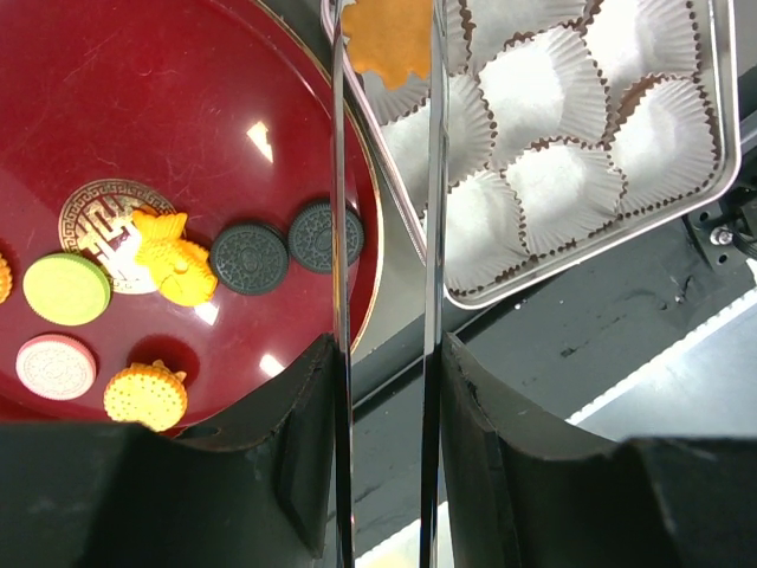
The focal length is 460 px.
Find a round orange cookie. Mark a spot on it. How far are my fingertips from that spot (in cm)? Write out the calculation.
Where the fingertips would meet: pixel (387, 344), depth ≈ 14.9 cm
Round orange cookie: pixel (146, 393), depth ≈ 28.3 cm
Forward = object depth − fingertip depth = 28.3 − 14.9 = 13.4 cm
Right of the fingertips ≈ -14.8 cm
Down from the fingertips ≈ 4.8 cm
Distance = √(forward² + right² + down²) = √(13.4² + (-14.8)² + 4.8²) = 20.5 cm
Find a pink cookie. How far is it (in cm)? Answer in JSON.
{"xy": [56, 367], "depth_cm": 28.8}
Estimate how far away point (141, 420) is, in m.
0.291
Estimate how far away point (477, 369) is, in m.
0.110
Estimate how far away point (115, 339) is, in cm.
29.4
